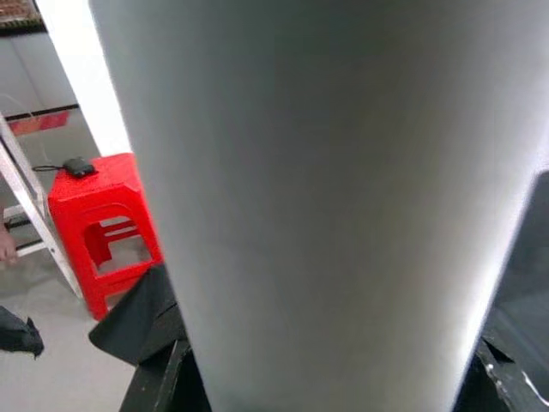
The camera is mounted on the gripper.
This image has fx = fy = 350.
Operator: So how far away from us is the spot at [293, 248] in this picture? Report lengths in cm.
Robot: 5.0 cm
Operator: Which one is farther, camera-wise: the spot at [81, 268] or the spot at [320, 184]?
Robot: The spot at [81, 268]
Operator: What depth would a depth sensor at the camera report for the spot at [185, 344]? Report lengths in cm.
Robot: 6.5 cm
Operator: Depth to the spot at [70, 256], please. Report lengths in cm.
Robot: 100.3 cm
Operator: The spot at [70, 256] from the spot at [267, 49], distance? Report lengths in cm.
Robot: 114.4 cm
Operator: The spot at [250, 80] is how far from the camera? Report lengths in cm.
Robot: 4.3 cm
